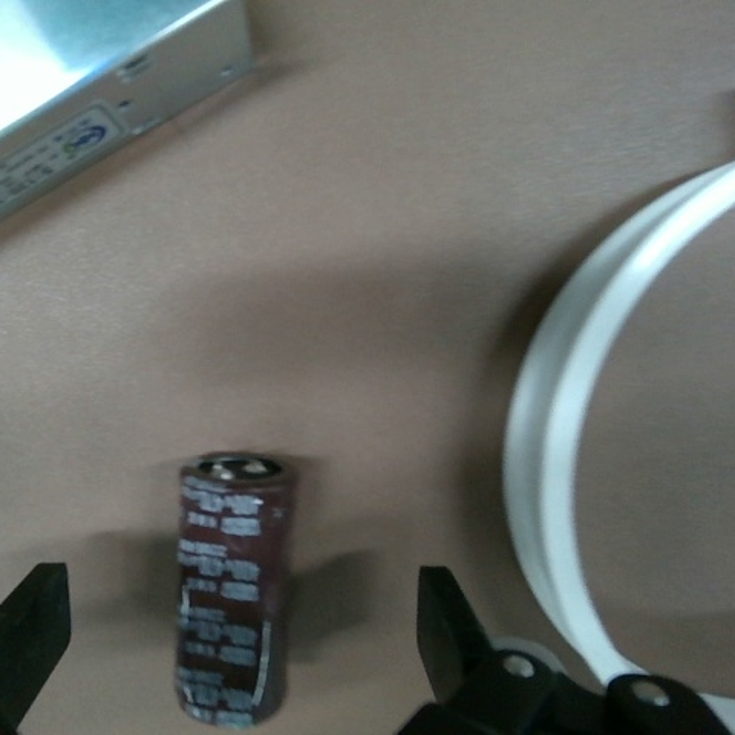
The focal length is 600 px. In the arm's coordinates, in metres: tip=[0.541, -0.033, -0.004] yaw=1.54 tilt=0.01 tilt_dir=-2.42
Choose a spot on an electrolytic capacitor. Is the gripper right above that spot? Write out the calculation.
Electrolytic capacitor: pixel (235, 591)
Going straight down, the gripper lands at: (243, 598)
Gap right in the picture: about 0.001 m
Gap up in the picture: about 0.013 m
Picture right, in the arm's axes = (cos(yaw), sin(yaw)) = (cos(1.54), sin(1.54)) = (0.031, 1.000)
Picture up, in the arm's axes = (-sin(yaw), cos(yaw)) = (-1.000, 0.031)
Move = gap right * picture right + gap up * picture up = 0.001 * (0.031, 1.000) + 0.013 * (-1.000, 0.031) = (-0.013, 0.001) m
Target = tip + move = (0.541, -0.033) + (-0.013, 0.001) = (0.528, -0.032) m
Length of the move = sqrt((-0.013)^2 + 0.001^2) = 0.013 m
Lined up (within 0.02 m)? 0.013 < 0.02, so yes
